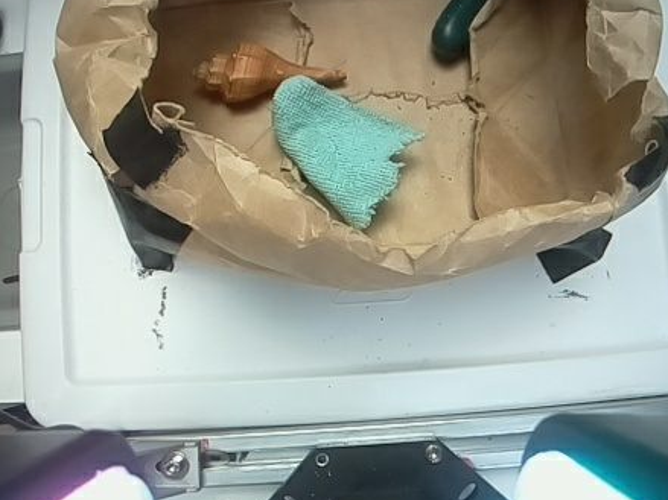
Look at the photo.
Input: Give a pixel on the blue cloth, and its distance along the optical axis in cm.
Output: (341, 148), 27.8cm
